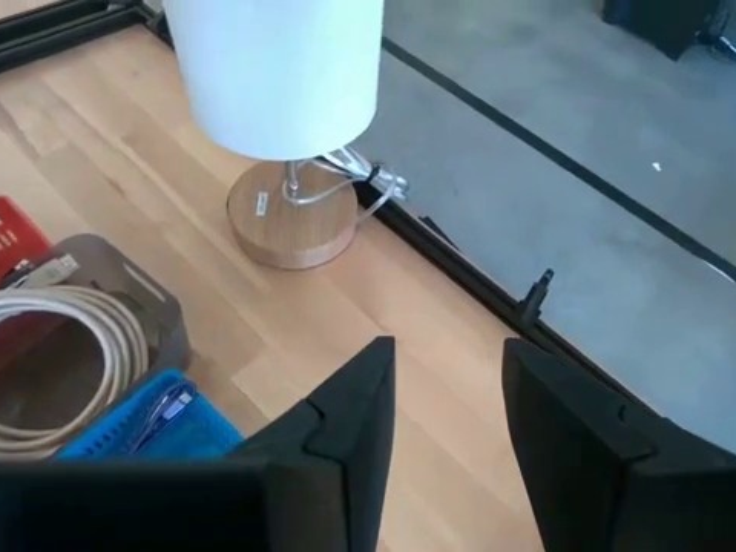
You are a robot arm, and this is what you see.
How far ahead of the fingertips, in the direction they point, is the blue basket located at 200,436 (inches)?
Roughly 8.9 inches.
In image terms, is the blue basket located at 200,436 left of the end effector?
Yes.
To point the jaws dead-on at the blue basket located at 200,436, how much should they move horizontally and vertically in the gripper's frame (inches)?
Left: 6.9 inches, down: 8.0 inches.
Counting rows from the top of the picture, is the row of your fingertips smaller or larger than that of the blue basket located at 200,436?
Smaller.
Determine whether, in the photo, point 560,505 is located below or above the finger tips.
Below.
